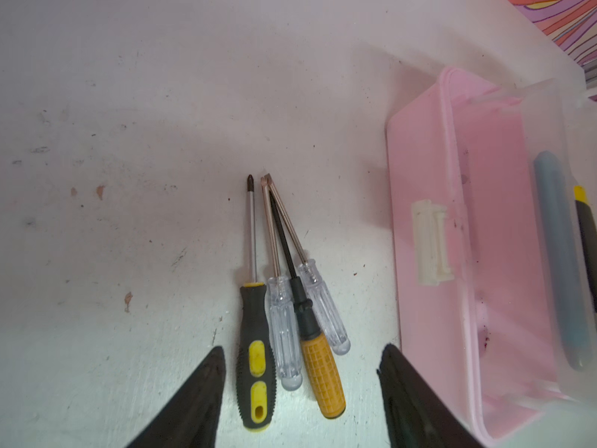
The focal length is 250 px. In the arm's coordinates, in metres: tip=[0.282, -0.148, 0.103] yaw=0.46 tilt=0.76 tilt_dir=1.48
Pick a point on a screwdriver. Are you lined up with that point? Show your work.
Screwdriver: pixel (319, 363)
Spot straight below the gripper: (243, 322)
Offset right in the image: about 0.055 m
Offset up in the image: about -0.031 m
Image right, in the arm's axes = (cos(yaw), sin(yaw)) = (cos(0.46), sin(0.46)) = (0.896, 0.444)
Image up, in the arm's axes = (-sin(yaw), cos(yaw)) = (-0.444, 0.896)
Move = offset right * image right + offset up * image up = 0.055 * (0.896, 0.444) + (-0.031) * (-0.444, 0.896) = (0.063, -0.003) m
Target = tip + move = (0.282, -0.148) + (0.063, -0.003) = (0.345, -0.151) m
Distance to move = sqrt(0.063^2 + (-0.003)^2) = 0.063 m
Lined up (within 0.02 m)? 0.063 >= 0.02, so no
